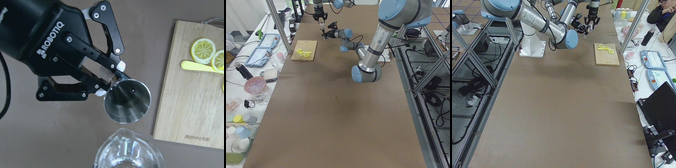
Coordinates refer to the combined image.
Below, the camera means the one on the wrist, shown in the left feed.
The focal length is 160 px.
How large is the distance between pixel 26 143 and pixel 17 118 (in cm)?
8.7

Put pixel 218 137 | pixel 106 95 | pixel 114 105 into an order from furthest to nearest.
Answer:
pixel 218 137 > pixel 114 105 > pixel 106 95

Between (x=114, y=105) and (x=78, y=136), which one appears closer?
(x=114, y=105)

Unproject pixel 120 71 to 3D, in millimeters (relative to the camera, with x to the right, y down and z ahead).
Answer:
(10, -15, 200)

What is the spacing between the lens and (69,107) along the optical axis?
0.479 metres

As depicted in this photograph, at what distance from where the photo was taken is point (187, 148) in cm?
48.7

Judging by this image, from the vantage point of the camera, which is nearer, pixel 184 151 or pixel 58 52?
pixel 58 52

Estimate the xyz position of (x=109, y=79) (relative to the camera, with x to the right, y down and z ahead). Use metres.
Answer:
(-0.004, -0.006, 0.215)

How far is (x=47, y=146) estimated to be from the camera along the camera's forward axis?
1.672 feet

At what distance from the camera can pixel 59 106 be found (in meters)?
0.480

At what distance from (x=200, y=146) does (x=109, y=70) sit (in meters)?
0.436

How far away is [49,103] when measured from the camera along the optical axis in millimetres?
480

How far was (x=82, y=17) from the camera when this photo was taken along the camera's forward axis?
0.163m

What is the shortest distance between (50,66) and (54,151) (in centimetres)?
42.6

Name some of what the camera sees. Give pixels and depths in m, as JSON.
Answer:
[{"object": "steel jigger", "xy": [127, 101], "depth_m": 0.188}]

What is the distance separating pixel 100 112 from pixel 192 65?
10.98 inches

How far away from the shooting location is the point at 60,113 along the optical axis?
0.484 metres

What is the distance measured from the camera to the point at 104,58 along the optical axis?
0.184 meters
